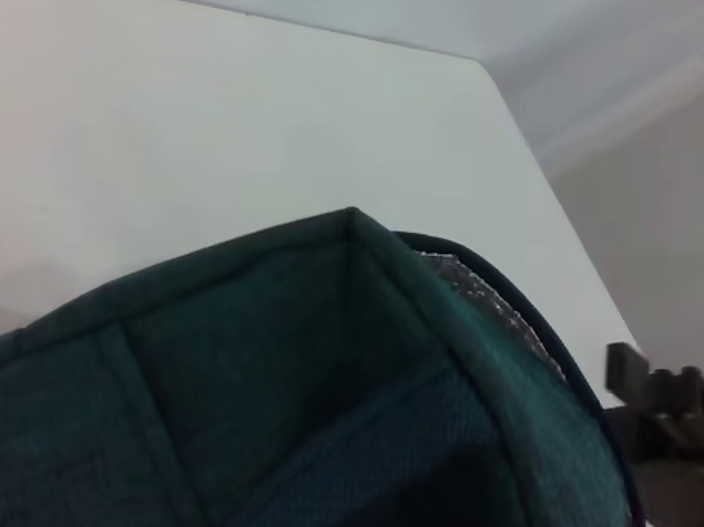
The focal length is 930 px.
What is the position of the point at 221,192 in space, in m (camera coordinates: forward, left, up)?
(0.492, 0.069, 0.038)

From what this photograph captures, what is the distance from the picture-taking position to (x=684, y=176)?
1525 mm

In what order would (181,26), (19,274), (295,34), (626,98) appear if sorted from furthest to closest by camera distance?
(626,98) → (295,34) → (181,26) → (19,274)

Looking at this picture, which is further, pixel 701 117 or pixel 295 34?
pixel 701 117

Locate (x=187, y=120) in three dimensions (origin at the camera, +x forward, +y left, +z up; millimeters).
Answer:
(496, 88, 77)

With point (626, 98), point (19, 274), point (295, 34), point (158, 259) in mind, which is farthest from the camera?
point (626, 98)

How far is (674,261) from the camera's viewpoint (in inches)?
61.46

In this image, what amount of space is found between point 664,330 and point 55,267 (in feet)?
4.51

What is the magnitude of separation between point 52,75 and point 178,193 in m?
0.08

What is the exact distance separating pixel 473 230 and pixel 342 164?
0.500ft

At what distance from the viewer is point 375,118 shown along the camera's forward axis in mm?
668

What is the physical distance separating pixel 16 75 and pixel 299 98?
0.721 ft

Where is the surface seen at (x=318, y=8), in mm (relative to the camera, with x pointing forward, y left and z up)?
(626, 23, 173)

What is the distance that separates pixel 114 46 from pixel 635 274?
1.28 m

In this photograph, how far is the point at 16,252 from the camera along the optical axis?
37.1cm

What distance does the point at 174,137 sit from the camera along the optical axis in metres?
0.48

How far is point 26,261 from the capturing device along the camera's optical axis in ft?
1.22

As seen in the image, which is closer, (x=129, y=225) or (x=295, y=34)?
(x=129, y=225)

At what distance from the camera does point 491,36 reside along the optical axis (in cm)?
83.0

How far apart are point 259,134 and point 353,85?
142 mm

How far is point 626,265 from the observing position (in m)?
1.60

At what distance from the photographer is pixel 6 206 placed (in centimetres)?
37.7

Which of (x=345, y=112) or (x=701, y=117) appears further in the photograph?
(x=701, y=117)
